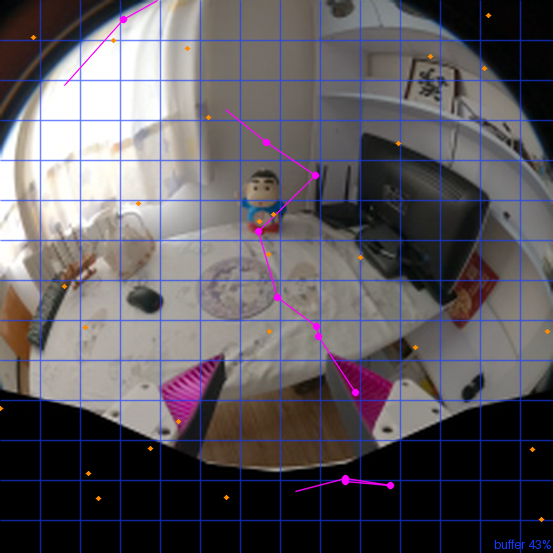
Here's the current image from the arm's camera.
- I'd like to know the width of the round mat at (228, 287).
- About 225 millimeters, judging by the image.
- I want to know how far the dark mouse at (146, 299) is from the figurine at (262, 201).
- approx 447 millimeters
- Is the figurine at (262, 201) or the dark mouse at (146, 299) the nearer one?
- Going with the dark mouse.
